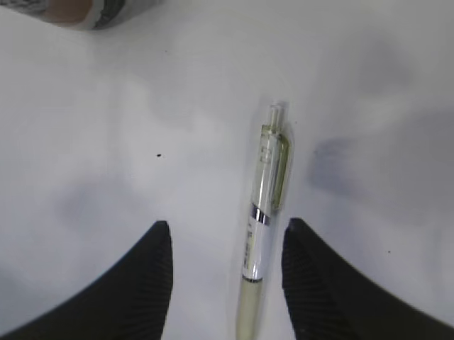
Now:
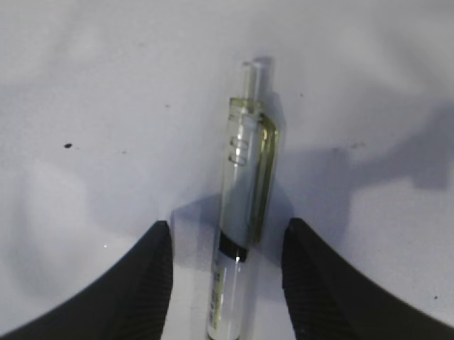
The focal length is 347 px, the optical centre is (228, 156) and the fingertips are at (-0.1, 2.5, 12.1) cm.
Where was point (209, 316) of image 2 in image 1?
[244, 261]
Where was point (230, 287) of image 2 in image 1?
[258, 242]
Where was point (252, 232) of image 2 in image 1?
[273, 207]
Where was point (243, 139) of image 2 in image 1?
[269, 148]
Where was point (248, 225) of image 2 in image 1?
[271, 202]
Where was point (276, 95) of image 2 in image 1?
[289, 124]
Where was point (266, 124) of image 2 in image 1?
[283, 140]
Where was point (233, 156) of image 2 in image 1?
[262, 158]
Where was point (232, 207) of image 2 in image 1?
[261, 189]
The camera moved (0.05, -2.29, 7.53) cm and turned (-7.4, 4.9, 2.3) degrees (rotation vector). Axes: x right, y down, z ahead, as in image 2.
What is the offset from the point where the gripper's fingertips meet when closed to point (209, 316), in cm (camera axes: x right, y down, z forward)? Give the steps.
Same point in image 1: (244, 261)
Lens distortion: small
Without the rotation = (244, 261) rotated by (7.4, -4.9, -2.3) degrees = (217, 213)
Shift in y = 213 - 316 = -103 px
Pixels from centre = 213 - 156 = 57 px
Depth = (focal length * move down - pixels from centre * move ahead) / shift = (347 * (-2.29) - 57 * 7.53) / (-103) = (-794.63 - 429.21) / (-103) = -1223.84 / (-103) = 11.9 cm
Right of the camera = (x - centre x) * depth / focal length = (209 - 228) * 11.9 / 347 = -0.7 cm
Down from the camera = (y - centre y) * depth / focal length = (316 - 156) * 11.9 / 347 = 5.5 cm
From the fingertips = (right, down, depth) - fingertips = (-0.7, 5.5, 11.9) - (-0.1, 2.5, 12.1) = (-0.6, 3.0, -0.2) cm
Between the fingers? no
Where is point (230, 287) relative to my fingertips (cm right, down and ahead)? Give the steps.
Same point in image 1: (258, 242)
Lens distortion: small
Without the rotation = (258, 242) rotated by (7.4, -4.9, -2.3) degrees = (230, 195)
Shift in y = 195 - 287 = -92 px
Pixels from centre = 195 - 156 = 39 px
Depth = (focal length * move down - pixels from centre * move ahead) / shift = (347 * (-2.29) - 39 * 7.53) / (-92) = (-794.63 - 293.67) / (-92) = -1088.3 / (-92) = 11.8 cm
Right of the camera = (x - centre x) * depth / focal length = (230 - 228) * 11.8 / 347 = 0.1 cm
Down from the camera = (y - centre y) * depth / focal length = (287 - 156) * 11.8 / 347 = 4.5 cm
From the fingertips = (right, down, depth) - fingertips = (0.1, 4.5, 11.8) - (-0.1, 2.5, 12.1) = (0.2, 2.0, -0.3) cm
Between the fingers? maybe
